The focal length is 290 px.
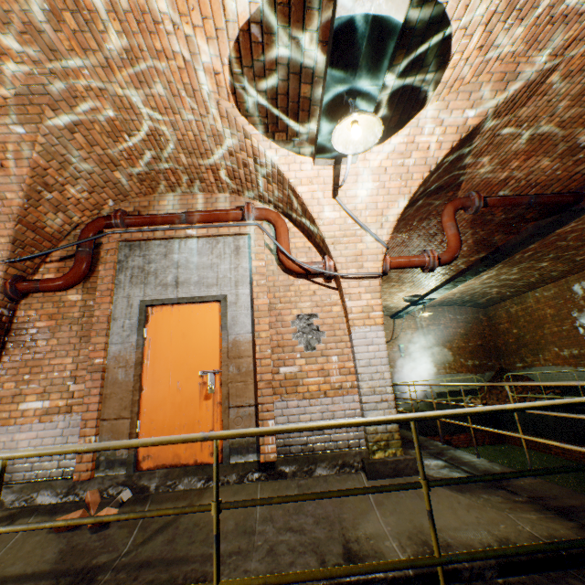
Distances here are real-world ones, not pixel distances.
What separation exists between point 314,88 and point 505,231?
5989 mm

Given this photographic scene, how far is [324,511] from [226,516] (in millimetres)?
1054

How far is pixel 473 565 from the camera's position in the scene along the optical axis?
7.53ft

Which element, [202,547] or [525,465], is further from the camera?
[525,465]

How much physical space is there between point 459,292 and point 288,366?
11086 millimetres

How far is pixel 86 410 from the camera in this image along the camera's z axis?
3.72 meters

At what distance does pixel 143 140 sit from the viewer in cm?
384

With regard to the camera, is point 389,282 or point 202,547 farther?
point 389,282

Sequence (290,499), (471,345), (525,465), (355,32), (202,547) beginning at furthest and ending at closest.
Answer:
(471,345) → (525,465) → (202,547) → (355,32) → (290,499)

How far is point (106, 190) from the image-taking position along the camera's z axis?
447cm

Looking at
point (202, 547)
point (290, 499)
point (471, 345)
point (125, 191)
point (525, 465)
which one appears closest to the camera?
point (290, 499)

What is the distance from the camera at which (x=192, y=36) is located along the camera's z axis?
2705 mm

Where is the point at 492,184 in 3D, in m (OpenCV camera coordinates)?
(3.65, -1.98, 5.34)

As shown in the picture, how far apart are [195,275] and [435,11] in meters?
3.94

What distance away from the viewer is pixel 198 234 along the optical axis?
4.52 m

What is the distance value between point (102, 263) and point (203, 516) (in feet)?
11.8

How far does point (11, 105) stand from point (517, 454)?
1553 centimetres

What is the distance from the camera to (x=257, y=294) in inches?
167

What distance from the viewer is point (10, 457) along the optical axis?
173 centimetres

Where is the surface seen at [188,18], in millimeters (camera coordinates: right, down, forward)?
(-914, -2411, 2576)

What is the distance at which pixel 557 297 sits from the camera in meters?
11.0

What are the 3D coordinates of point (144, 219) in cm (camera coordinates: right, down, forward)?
(-230, -113, 457)

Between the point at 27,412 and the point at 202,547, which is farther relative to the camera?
the point at 27,412
